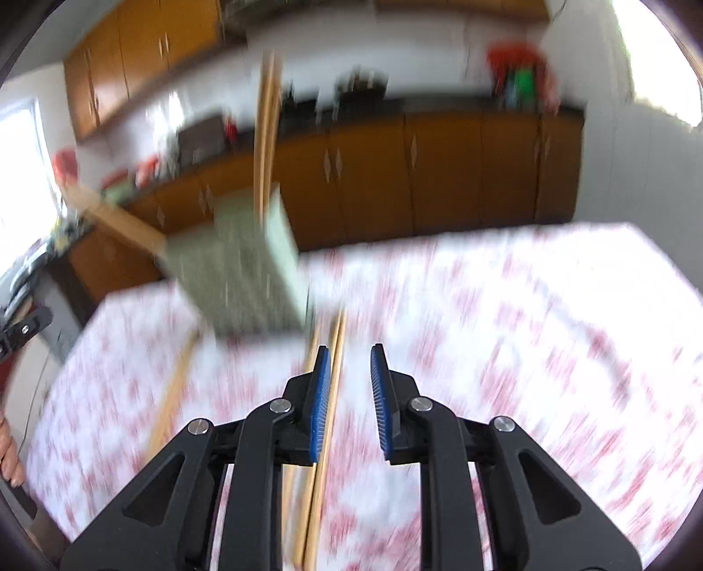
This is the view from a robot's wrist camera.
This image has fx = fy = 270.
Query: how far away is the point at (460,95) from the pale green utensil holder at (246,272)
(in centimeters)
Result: 198.7 cm
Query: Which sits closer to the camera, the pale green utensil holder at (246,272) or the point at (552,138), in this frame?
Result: the pale green utensil holder at (246,272)
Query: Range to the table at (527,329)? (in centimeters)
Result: 25.4 cm
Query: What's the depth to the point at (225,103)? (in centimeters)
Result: 150.6 cm
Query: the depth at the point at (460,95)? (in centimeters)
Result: 144.7 cm
